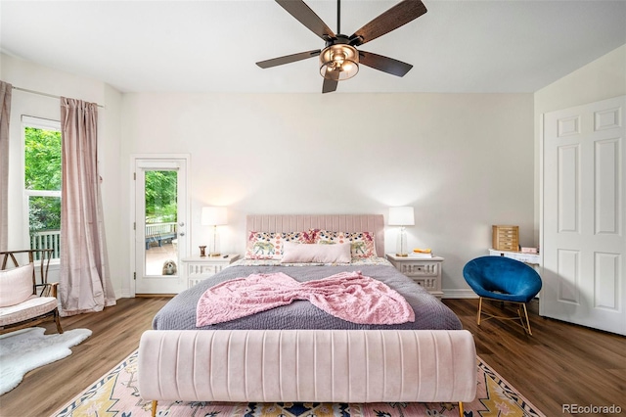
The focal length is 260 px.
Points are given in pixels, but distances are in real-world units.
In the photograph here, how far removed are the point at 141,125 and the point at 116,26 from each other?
5.25 feet

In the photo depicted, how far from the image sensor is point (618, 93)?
273 centimetres

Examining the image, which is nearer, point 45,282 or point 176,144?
point 45,282

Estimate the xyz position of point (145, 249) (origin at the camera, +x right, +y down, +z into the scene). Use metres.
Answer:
(-2.47, 0.60, 3.77)

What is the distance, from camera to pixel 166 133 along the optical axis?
12.3ft

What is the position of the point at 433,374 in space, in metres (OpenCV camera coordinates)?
(0.70, 0.96, 1.48)

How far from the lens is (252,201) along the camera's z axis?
12.3 ft

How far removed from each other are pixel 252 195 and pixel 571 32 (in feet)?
12.8

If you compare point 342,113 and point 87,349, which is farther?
point 342,113

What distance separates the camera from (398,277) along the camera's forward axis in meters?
2.37

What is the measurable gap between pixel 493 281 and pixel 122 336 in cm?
413

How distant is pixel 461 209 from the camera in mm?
3721

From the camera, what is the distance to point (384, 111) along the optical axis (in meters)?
3.73

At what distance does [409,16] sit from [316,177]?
7.68 ft

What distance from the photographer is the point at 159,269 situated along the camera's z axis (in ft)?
12.4

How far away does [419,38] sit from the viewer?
8.30 ft

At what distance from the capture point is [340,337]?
1.52 m

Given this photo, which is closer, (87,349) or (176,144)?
(87,349)

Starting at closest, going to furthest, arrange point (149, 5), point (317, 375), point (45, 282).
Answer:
point (317, 375) → point (149, 5) → point (45, 282)

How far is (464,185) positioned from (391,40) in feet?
7.46

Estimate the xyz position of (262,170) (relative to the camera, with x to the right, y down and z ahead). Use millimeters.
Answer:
(-740, -553, 3748)

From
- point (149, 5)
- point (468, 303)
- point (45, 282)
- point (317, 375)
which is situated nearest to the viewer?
point (317, 375)

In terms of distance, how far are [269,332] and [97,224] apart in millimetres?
3121
